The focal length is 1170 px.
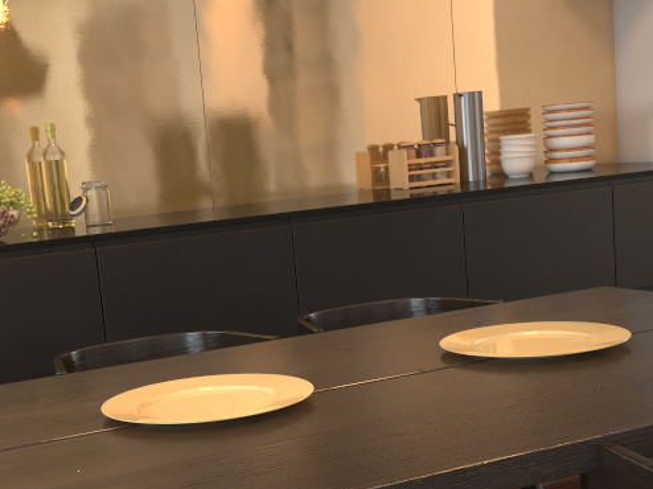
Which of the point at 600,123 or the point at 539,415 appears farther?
the point at 600,123

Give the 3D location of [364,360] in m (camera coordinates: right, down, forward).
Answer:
(0.07, 0.22, 2.23)

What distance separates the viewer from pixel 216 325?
3532 millimetres

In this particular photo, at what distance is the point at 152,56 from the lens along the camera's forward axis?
13.6 ft

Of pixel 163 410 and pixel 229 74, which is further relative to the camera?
pixel 229 74

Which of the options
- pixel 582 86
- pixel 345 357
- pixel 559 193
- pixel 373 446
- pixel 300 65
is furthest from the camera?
pixel 582 86

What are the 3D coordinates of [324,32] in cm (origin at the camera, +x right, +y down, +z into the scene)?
(-1, -79, 444)

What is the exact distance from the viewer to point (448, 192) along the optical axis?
12.9ft

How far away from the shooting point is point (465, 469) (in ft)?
4.84

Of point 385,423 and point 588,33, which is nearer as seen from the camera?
point 385,423

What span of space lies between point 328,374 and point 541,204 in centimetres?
211

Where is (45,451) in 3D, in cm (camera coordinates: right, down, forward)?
(-42, 31, 171)

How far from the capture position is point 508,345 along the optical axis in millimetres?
2258

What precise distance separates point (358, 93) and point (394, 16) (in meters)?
0.33

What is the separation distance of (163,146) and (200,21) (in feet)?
1.51

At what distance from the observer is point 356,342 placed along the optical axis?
7.96ft

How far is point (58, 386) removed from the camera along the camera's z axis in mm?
2206

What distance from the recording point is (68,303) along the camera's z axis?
3318 mm

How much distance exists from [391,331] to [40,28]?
2.01 m

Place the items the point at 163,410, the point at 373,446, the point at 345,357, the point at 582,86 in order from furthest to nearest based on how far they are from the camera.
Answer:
the point at 582,86
the point at 345,357
the point at 163,410
the point at 373,446

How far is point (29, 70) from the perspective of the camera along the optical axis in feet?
12.9

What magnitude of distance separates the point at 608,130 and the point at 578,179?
3.40 ft

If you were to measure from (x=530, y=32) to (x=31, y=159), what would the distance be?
2.12 metres
